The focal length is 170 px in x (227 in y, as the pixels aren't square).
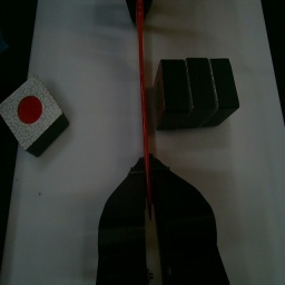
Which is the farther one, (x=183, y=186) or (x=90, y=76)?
(x=90, y=76)

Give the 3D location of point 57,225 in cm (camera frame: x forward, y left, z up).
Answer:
(13.7, 6.9, -4.8)

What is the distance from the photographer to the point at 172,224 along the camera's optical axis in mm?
73

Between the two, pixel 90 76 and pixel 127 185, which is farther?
pixel 90 76

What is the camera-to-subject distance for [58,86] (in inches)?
6.11

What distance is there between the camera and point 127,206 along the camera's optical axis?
0.082 meters

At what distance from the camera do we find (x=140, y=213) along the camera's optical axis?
0.256ft

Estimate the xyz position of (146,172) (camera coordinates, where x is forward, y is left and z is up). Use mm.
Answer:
(117, -2, -14)

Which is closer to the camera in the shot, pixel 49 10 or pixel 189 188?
pixel 189 188

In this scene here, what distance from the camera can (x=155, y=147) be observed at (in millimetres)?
155

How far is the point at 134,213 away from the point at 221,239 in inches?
4.27

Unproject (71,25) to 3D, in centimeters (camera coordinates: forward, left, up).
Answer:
(16.7, 7.0, 8.9)

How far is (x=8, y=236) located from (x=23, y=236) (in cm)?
1.2

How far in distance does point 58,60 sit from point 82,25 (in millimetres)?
36

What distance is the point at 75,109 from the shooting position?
15.3cm

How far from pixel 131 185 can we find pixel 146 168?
0.067 feet

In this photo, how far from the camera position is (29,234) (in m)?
0.134

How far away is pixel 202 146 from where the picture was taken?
161 mm

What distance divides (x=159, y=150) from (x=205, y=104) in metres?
0.050

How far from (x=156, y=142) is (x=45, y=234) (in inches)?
4.24

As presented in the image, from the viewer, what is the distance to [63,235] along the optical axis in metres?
0.136
